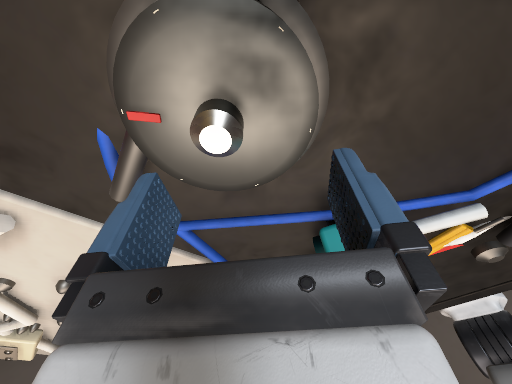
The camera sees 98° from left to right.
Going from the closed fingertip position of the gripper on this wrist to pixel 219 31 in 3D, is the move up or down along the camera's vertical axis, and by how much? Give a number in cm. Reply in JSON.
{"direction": "up", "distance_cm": 10.9}

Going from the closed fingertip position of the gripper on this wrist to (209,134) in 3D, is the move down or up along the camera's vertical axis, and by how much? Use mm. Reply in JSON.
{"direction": "up", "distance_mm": 42}

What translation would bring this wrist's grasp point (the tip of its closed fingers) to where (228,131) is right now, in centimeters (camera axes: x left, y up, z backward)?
(1.7, 4.4, -4.3)

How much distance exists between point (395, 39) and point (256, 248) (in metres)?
0.348

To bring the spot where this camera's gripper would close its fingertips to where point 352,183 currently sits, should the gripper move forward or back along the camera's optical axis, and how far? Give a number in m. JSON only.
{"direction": "back", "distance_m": 0.037}

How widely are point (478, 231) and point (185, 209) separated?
1.544 feet

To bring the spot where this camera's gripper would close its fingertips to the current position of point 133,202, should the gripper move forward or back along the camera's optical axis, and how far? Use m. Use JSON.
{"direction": "back", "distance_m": 0.026}

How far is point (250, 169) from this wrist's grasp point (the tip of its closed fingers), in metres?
0.108

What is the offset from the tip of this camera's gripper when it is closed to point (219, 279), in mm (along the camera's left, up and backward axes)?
(6, -29, 67)

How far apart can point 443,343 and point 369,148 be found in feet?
7.604

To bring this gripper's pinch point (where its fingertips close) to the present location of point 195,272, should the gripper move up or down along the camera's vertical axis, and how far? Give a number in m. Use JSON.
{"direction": "down", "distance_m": 0.028}

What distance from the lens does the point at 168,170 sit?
9.46 inches

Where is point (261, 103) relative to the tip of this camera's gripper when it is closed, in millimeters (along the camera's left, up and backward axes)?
(-10, 72, -58)

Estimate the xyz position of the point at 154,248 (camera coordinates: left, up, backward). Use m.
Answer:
(0.051, -0.028, -0.110)

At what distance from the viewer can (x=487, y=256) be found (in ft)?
1.343

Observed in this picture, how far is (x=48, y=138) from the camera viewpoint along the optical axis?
252 mm

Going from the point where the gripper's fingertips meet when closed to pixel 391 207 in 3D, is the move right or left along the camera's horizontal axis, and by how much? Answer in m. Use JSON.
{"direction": "right", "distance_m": 0.055}

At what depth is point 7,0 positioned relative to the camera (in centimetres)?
17.0

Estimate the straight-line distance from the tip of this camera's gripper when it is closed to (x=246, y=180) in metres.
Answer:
0.117

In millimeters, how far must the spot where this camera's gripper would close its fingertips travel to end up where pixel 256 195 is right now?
188
